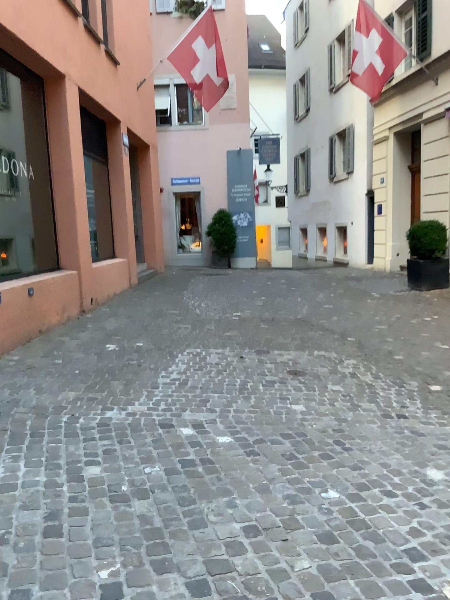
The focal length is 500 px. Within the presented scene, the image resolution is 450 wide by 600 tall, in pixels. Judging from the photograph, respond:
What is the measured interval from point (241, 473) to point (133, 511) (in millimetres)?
651

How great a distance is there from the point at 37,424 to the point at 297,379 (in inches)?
85.8

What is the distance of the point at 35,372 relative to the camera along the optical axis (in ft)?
13.8

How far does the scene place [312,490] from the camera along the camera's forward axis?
2521mm

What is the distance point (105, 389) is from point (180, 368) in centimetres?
85

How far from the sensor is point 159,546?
2.01 meters

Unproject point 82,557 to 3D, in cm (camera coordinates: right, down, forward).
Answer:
(-54, 101, 190)

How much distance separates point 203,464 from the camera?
2.75 metres

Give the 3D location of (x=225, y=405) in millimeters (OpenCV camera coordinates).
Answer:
(7, 826, 3682)

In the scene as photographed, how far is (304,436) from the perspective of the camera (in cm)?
319

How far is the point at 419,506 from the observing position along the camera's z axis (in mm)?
2422

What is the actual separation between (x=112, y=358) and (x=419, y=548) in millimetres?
3262

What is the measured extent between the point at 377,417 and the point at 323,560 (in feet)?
5.73

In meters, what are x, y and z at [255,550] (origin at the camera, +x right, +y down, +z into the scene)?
(0.13, 1.04, 2.01)

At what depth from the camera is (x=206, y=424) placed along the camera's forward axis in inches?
130

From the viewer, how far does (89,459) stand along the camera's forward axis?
2.70 m

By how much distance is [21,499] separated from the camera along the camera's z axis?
2.27 metres
